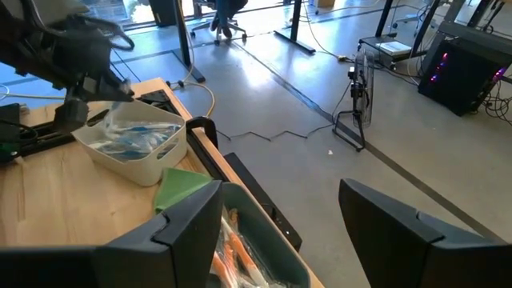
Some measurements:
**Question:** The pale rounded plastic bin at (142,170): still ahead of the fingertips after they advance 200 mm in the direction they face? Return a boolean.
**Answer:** True

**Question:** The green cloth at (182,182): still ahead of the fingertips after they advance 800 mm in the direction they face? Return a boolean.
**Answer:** False

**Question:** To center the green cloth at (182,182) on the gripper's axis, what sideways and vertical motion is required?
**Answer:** 6.2 in to the left, then 7.2 in down.

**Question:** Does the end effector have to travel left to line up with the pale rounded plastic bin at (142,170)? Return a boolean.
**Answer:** True

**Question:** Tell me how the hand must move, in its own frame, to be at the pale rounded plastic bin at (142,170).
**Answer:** 8.7 in to the left, then 5.9 in down, then 12.5 in forward.

